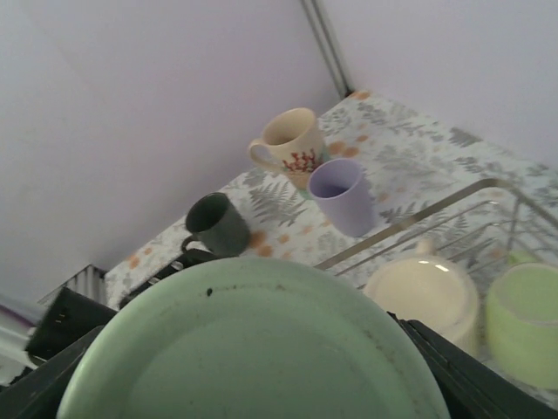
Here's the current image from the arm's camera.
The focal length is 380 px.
[INFO] camera depth of the surface at (x=476, y=261): 47.6 centimetres
[INFO] the surface at (x=50, y=269) camera range: 82.1 centimetres
[INFO] camera depth of the surface at (x=51, y=126): 67.4 centimetres
[INFO] Euclidean the surface at (x=51, y=126)–the surface at (x=307, y=401): 77.1 centimetres
[INFO] the surface at (x=466, y=145) observed depth: 60.4 centimetres
[INFO] which nearer the surface at (x=183, y=286) or the surface at (x=284, y=209): The surface at (x=183, y=286)
[INFO] the surface at (x=307, y=401) distance from viewpoint: 6.8 centimetres
